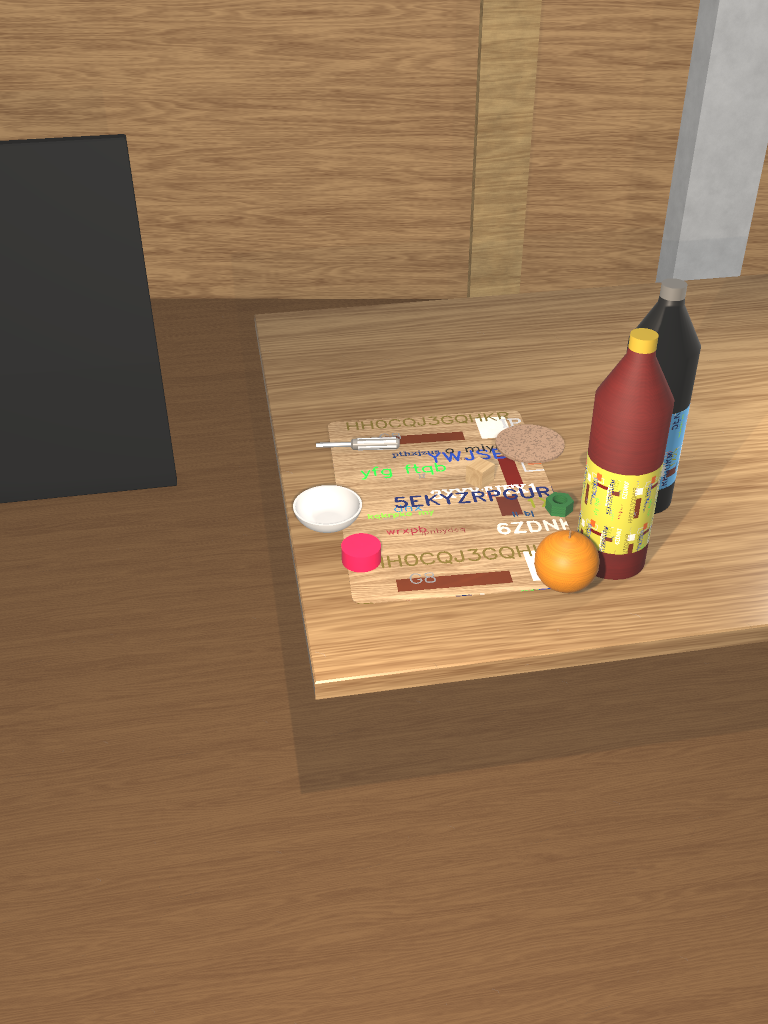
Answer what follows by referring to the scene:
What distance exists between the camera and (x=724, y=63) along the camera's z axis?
278.7 cm

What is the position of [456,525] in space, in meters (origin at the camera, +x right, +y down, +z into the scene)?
(0.096, 0.018, 1.375)

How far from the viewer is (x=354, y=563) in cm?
129.1

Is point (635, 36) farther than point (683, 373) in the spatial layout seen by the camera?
Yes

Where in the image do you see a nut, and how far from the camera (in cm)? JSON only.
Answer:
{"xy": [559, 504], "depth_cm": 138.3}

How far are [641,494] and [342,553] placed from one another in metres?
0.369

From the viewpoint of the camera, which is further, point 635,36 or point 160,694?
point 635,36

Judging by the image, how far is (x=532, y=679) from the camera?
94.70 inches

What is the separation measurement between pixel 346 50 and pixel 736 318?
219.8 centimetres

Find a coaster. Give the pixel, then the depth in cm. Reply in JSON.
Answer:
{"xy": [529, 443], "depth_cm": 152.8}

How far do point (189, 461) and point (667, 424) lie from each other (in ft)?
7.139

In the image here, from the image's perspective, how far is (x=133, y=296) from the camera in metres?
2.683

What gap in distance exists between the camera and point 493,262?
3.670 metres

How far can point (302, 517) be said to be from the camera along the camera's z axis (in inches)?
54.03

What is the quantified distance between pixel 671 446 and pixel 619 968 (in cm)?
101.9

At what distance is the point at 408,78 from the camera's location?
3586 mm

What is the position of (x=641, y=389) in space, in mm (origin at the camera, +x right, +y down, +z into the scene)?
(282, -134, 1142)

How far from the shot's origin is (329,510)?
1.397 meters

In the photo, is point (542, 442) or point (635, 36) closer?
point (542, 442)
